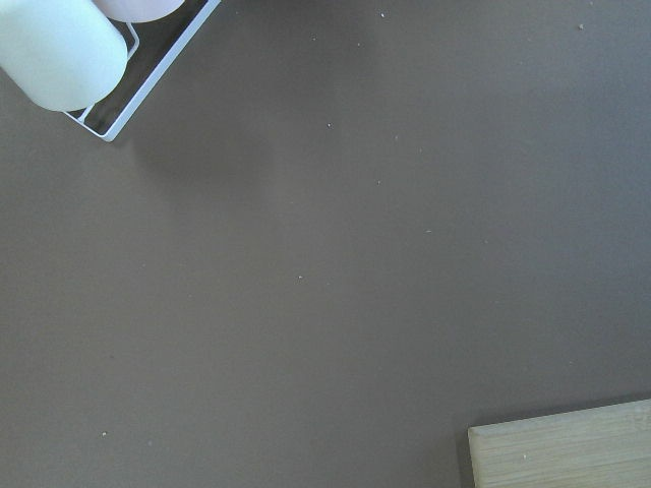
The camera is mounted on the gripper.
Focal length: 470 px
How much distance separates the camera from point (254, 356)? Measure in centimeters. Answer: 39.6 cm
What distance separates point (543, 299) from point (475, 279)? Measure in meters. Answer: 0.062 m
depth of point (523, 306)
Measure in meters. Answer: 0.408 m
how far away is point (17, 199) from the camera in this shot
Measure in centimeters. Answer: 39.6 cm
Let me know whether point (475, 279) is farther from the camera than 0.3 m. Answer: yes
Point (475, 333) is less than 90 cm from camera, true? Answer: yes
